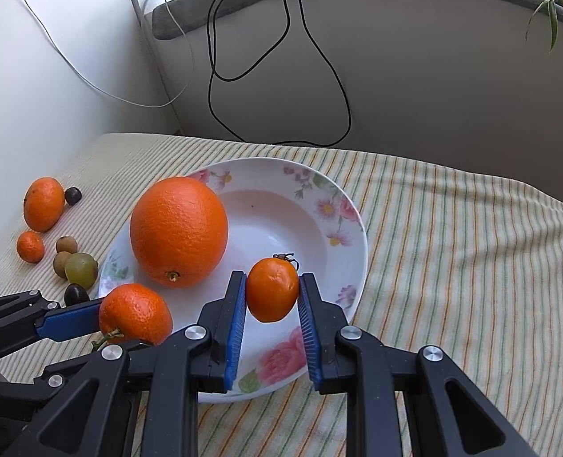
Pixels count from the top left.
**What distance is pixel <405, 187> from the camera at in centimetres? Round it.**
21 centimetres

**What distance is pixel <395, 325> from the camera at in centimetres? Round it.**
14 centimetres

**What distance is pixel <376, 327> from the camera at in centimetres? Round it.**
15 centimetres

